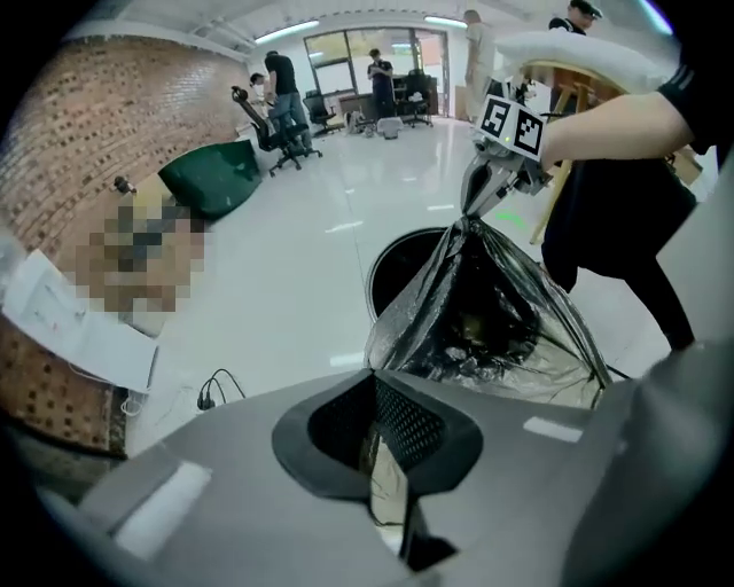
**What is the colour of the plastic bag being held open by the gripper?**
The plastic bag is black.

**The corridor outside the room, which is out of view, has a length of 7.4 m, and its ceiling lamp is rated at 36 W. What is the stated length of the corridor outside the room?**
7.4 m

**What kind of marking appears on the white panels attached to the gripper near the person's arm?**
The panels bear black-and-white square fiducial markers.

**So how far away from us is pixel (428, 192) in this picture? Use a full sentence.**
Pixel (428, 192) appears at a camera distance of 38.0 in.

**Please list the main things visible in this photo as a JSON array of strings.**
["plastic bag", "gripper", "people", "office chairs", "brick wall", "windows", "ceiling lights", "floor", "cable"]

